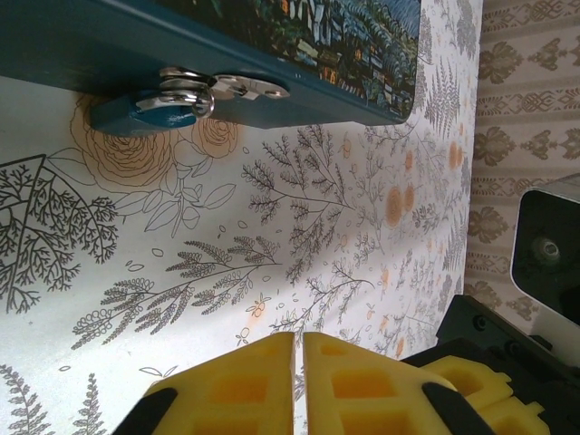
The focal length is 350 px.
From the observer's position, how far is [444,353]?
0.125 meters

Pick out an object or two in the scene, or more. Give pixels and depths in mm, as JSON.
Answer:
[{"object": "small blue padlock", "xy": [136, 113], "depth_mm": 103}, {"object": "Starry Night tin", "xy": [272, 36], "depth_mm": 75}]

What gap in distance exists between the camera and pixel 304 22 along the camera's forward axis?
83 millimetres

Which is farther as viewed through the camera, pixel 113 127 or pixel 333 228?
pixel 333 228

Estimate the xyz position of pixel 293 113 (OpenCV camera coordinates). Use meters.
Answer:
(0.000, -0.041, 0.138)

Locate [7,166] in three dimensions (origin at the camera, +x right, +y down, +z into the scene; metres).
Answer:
(-0.082, -0.015, 0.100)

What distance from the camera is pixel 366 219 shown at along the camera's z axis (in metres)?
0.291

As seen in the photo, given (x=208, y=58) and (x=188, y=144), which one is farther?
(x=188, y=144)

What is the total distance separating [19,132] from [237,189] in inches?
3.52

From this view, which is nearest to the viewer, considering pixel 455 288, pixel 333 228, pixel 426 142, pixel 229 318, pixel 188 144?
pixel 188 144

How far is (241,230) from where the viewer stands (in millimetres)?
178

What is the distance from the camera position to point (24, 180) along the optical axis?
0.341ft

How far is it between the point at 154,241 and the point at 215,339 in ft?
0.199

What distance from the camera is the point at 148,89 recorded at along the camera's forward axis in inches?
3.97

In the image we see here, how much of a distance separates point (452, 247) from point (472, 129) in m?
0.205

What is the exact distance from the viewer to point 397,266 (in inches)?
14.03

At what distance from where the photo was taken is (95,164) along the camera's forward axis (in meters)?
0.120

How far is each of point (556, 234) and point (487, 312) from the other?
4.9 cm
